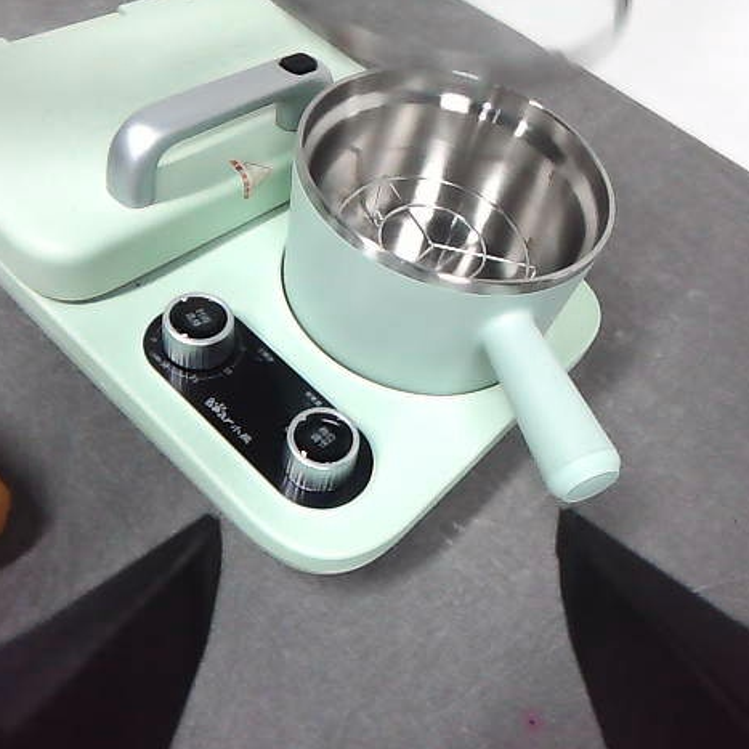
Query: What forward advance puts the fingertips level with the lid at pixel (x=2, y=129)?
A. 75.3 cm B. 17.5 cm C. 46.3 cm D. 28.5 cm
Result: D. 28.5 cm
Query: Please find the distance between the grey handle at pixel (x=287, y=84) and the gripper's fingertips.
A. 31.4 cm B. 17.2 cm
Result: A. 31.4 cm
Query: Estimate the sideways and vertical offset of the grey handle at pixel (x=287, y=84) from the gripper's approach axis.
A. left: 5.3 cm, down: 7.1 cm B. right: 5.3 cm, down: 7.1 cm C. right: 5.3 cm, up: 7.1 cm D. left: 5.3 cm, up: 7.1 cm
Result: D. left: 5.3 cm, up: 7.1 cm
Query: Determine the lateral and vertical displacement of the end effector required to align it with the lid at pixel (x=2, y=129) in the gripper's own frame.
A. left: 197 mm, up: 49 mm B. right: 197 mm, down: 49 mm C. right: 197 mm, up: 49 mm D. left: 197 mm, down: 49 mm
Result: A. left: 197 mm, up: 49 mm
